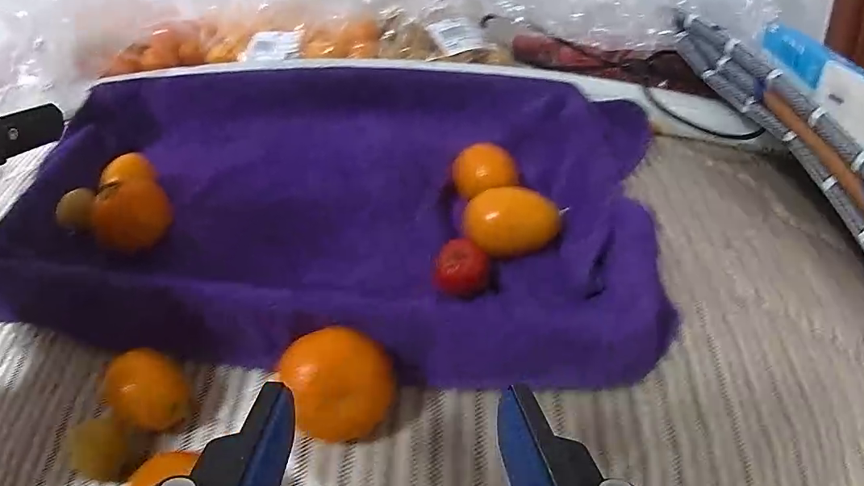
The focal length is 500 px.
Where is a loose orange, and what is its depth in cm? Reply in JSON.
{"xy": [336, 383], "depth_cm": 15.8}
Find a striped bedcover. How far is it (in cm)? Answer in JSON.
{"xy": [747, 446], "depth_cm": 15.7}
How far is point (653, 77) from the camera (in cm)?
33.8
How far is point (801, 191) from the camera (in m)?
0.284
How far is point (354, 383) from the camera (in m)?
0.159
